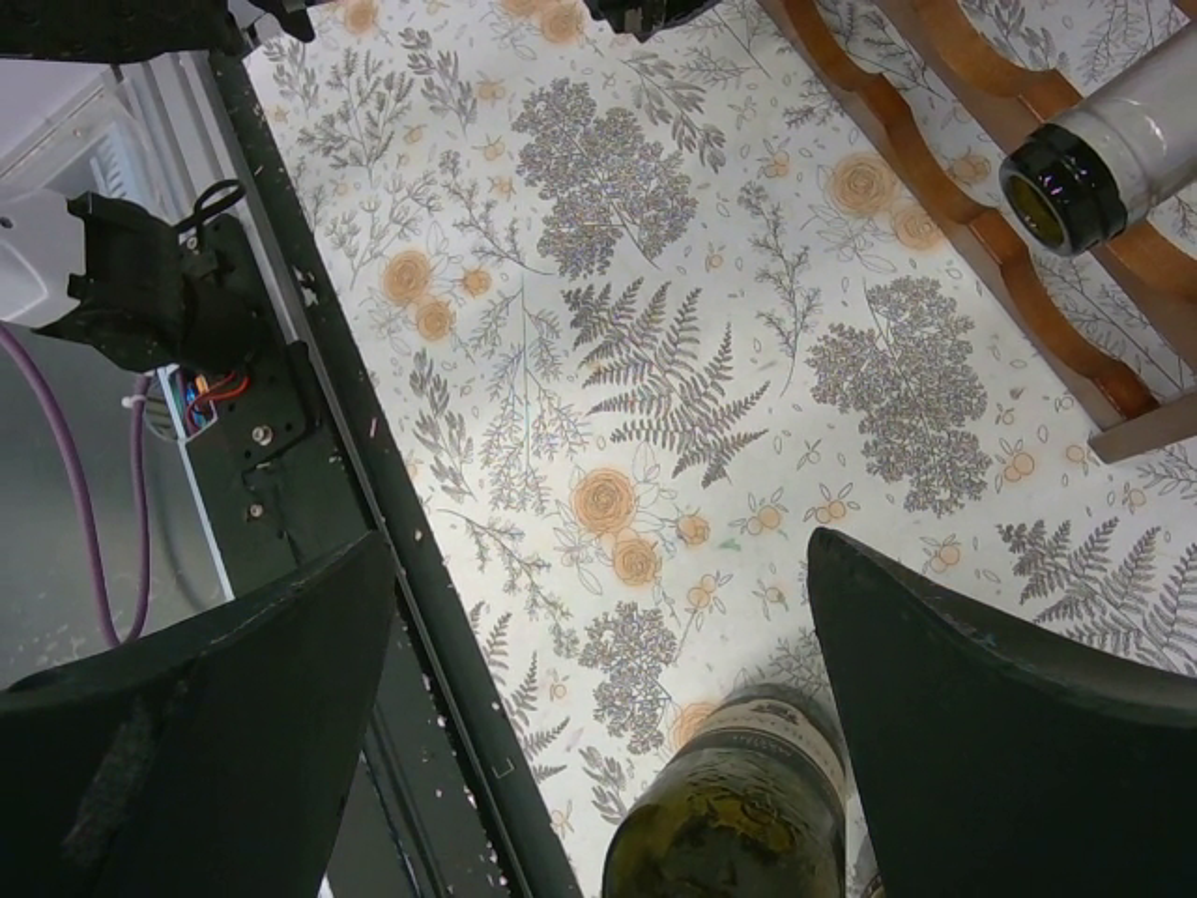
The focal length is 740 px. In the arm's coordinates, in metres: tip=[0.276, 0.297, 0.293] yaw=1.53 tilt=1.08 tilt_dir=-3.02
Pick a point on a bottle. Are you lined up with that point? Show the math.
Bottle: pixel (1115, 154)
Going straight down, the gripper lands at: (756, 579)
Error right in the image ≈ 0.105 m
Error up in the image ≈ 0.075 m
Image right, in the arm's axes = (cos(yaw), sin(yaw)) = (cos(1.53), sin(1.53)) = (0.041, 0.999)
Image up, in the arm's axes = (-sin(yaw), cos(yaw)) = (-0.999, 0.041)
Move = error right * image right + error up * image up = 0.105 * (0.041, 0.999) + 0.075 * (-0.999, 0.041) = (-0.071, 0.108) m
New position = tip + move = (0.276, 0.297) + (-0.071, 0.108) = (0.205, 0.405) m
Distance to move = sqrt((-0.071)^2 + 0.108^2) = 0.129 m
Lined up (within 0.02 m)? 0.129 >= 0.02, so no
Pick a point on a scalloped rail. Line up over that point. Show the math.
Scalloped rail: pixel (1012, 98)
Going straight down, the gripper lands at: (756, 579)
Error right in the image ≈ 0.117 m
Error up in the image ≈ 0.163 m
Image right, in the arm's axes = (cos(yaw), sin(yaw)) = (cos(1.53), sin(1.53)) = (0.041, 0.999)
Image up, in the arm's axes = (-sin(yaw), cos(yaw)) = (-0.999, 0.041)
Move = error right * image right + error up * image up = 0.117 * (0.041, 0.999) + 0.163 * (-0.999, 0.041) = (-0.158, 0.124) m
New position = tip + move = (0.276, 0.297) + (-0.158, 0.124) = (0.118, 0.421) m
Distance to move = sqrt((-0.158)^2 + 0.124^2) = 0.201 m
Already lined up (within 0.02 m)? 0.201 >= 0.02, so no
